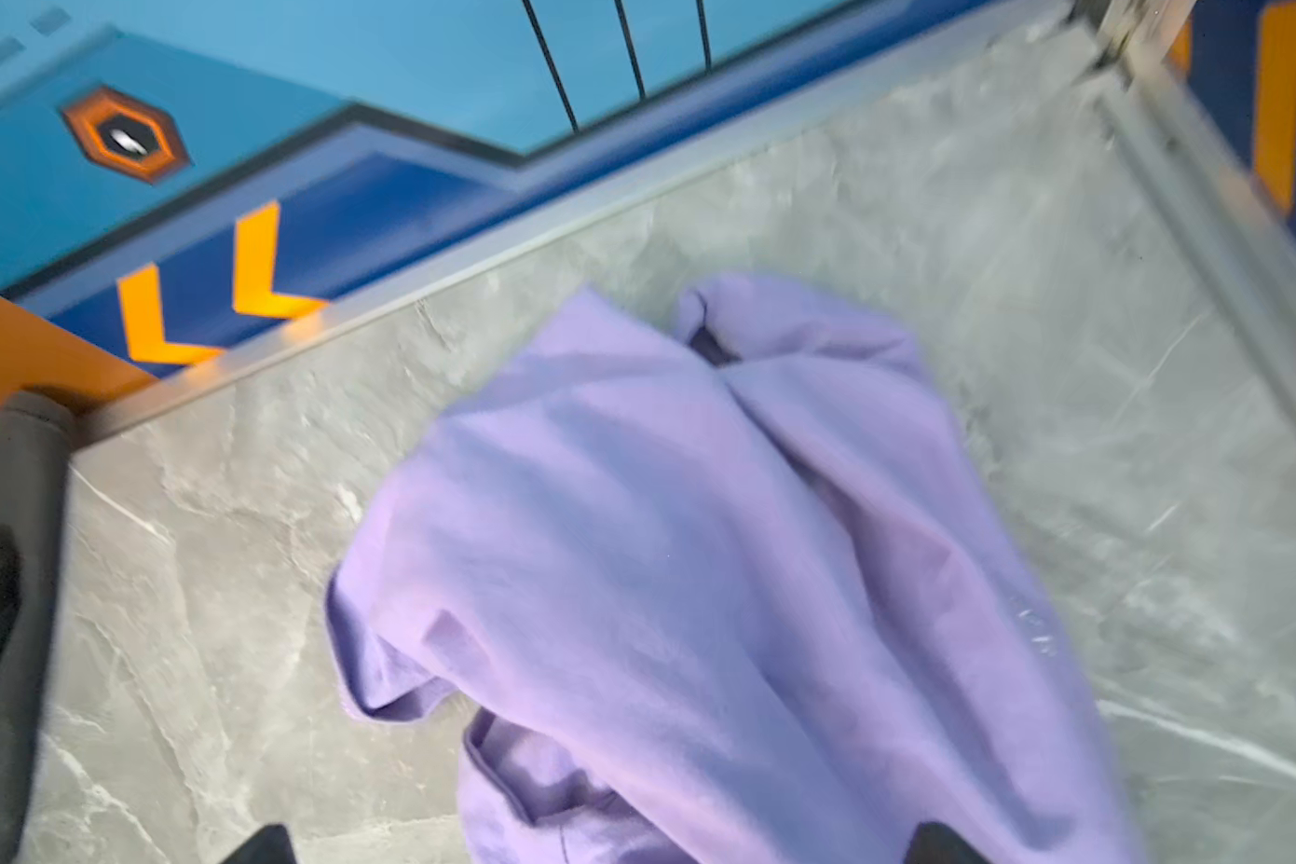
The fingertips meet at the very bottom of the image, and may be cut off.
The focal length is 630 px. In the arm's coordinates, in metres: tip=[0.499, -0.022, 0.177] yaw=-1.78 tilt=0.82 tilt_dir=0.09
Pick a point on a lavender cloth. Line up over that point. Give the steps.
Lavender cloth: pixel (700, 564)
Going straight down, the gripper lands at: (679, 796)
Error right in the picture ≈ 0.005 m
Error up in the picture ≈ 0.059 m
Picture right, in the arm's axes = (cos(yaw), sin(yaw)) = (cos(-1.78), sin(-1.78)) = (-0.208, -0.978)
Picture up, in the arm's axes = (-sin(yaw), cos(yaw)) = (0.978, -0.208)
Move = error right × picture right + error up × picture up = 0.005 × (-0.208, -0.978) + 0.059 × (0.978, -0.208) = (0.057, -0.017) m
Target = tip + move = (0.499, -0.022) + (0.057, -0.017) = (0.556, -0.039) m
Distance to move = √(0.057² + (-0.017)²) = 0.059 m
Lined up already (within 0.02 m)? 0.059 ≥ 0.02, so no
